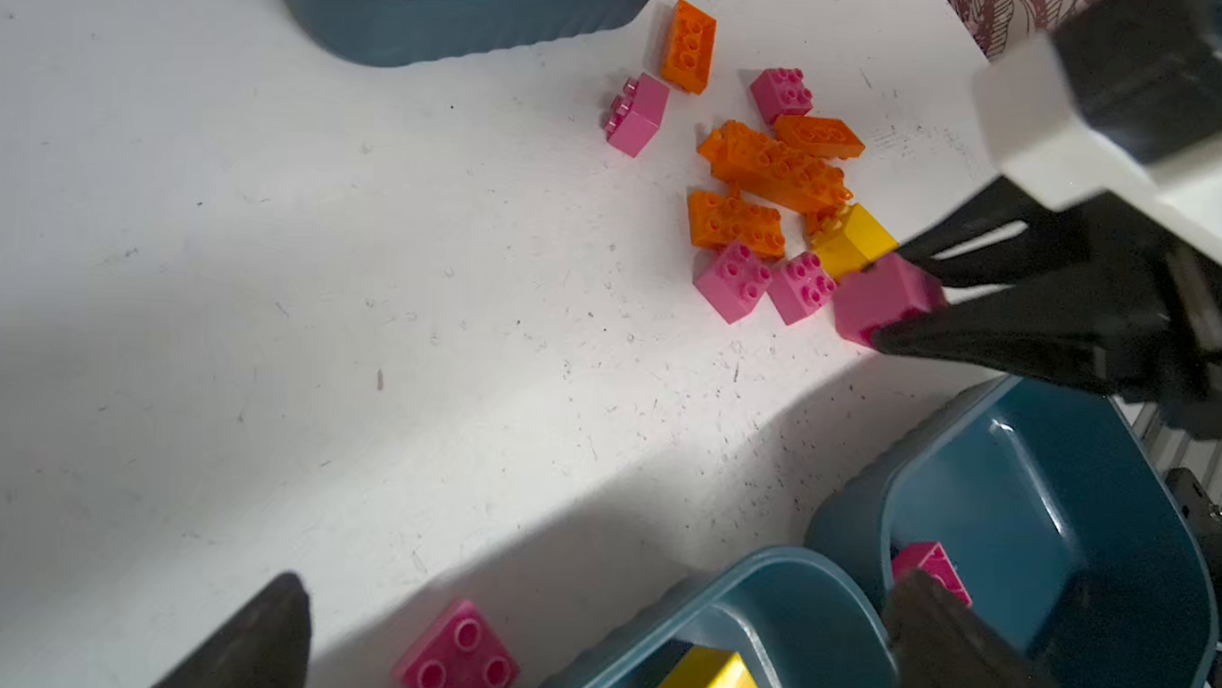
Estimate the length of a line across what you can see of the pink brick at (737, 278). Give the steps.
True size ≈ 3.7 cm
Opposite edges: (711, 305), (758, 259)
Size in pixels = sqrt((758 - 711)^2 + (305 - 259)^2) = 66 px
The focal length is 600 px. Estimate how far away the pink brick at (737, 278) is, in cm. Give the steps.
Distance = focal length * true size / size in pixels = 600 * 3.7 / 66 = 33.6 cm
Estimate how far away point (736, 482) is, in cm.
31.0
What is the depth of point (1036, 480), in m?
0.40
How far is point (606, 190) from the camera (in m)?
0.35
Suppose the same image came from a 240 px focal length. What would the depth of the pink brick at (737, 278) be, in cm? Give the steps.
Distance = focal length * true size / size in pixels = 240 * 3.7 / 66 = 13.5 cm
